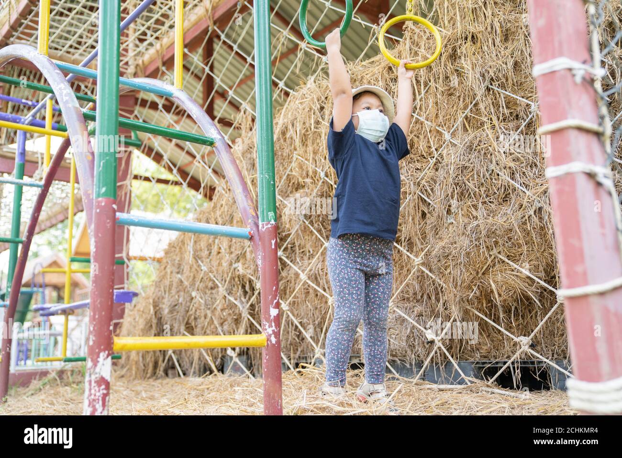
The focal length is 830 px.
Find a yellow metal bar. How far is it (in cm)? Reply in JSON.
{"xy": [69, 251], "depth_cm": 387.4}
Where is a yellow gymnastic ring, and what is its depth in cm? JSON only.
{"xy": [416, 20], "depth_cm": 289.0}
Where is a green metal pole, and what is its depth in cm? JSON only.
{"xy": [264, 116], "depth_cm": 245.7}
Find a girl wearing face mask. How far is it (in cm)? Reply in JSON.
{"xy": [362, 219], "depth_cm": 274.6}
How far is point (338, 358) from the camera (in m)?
2.745
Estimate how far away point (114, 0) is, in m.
2.221
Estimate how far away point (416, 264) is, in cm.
305.8
